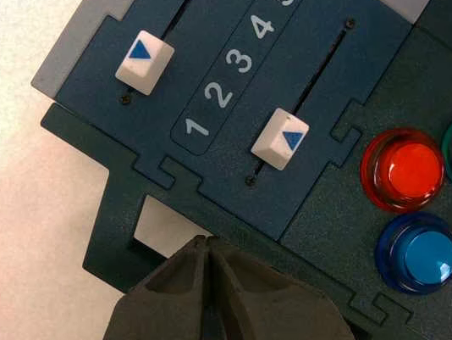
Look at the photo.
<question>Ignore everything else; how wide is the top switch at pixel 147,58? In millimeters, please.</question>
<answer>~14 millimeters</answer>
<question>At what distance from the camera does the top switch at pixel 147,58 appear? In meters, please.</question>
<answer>~0.125 meters</answer>
